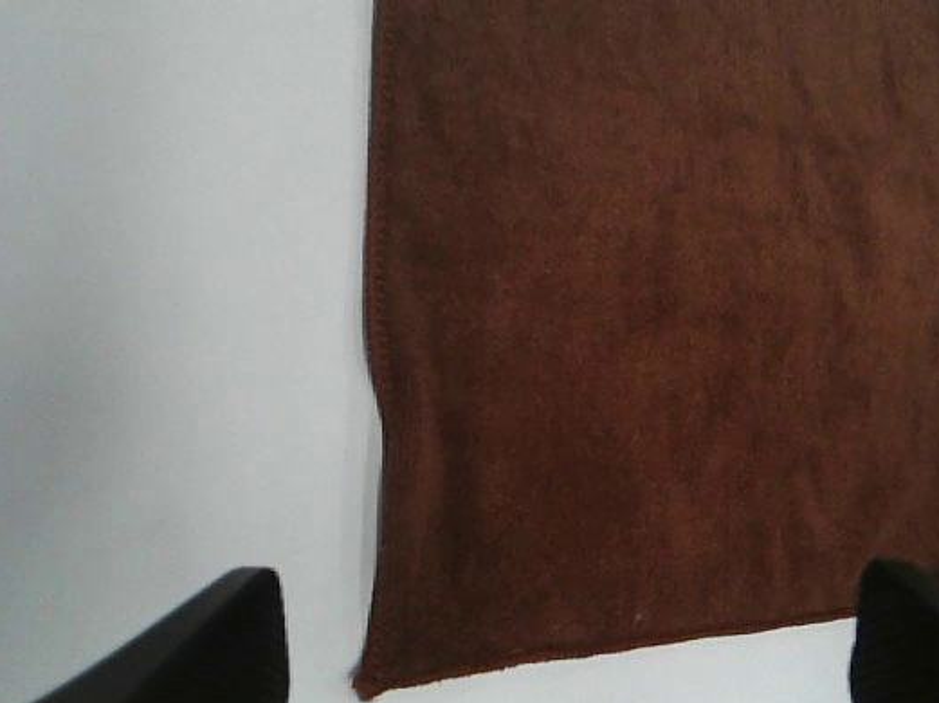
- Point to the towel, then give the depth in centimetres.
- (x=691, y=325), 29.3 centimeters
